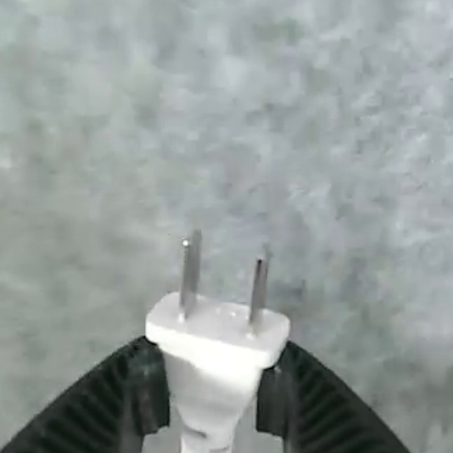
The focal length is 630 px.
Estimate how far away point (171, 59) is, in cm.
12.4
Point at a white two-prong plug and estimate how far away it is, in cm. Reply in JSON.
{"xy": [217, 344], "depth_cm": 12.3}
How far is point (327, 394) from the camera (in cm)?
11.3
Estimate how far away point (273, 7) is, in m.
0.116
